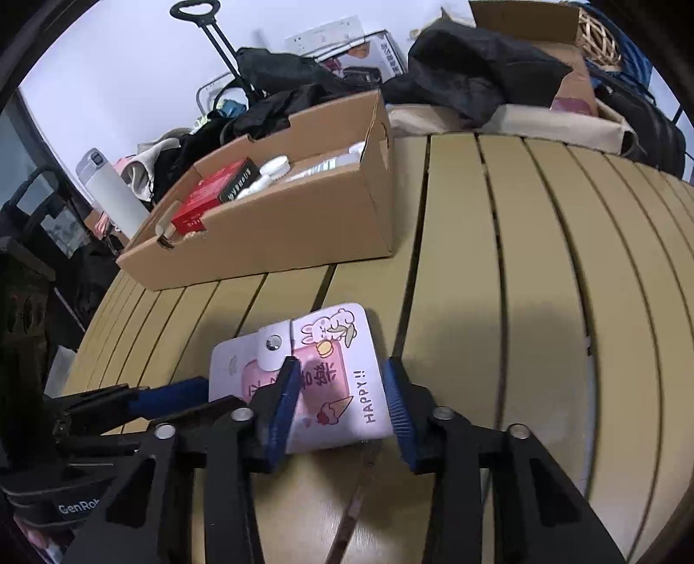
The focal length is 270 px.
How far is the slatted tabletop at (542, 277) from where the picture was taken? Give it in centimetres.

It's about 12.9 centimetres away.

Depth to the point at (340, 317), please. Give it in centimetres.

Close to 14.2 centimetres.

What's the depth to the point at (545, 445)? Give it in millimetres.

Somewhere near 82 millimetres.

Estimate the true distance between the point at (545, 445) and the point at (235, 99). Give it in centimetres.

Best guess: 99.5 centimetres.

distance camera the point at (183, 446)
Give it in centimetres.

Roughly 6.1 centimetres from the viewpoint.

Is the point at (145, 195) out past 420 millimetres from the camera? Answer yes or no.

Yes.

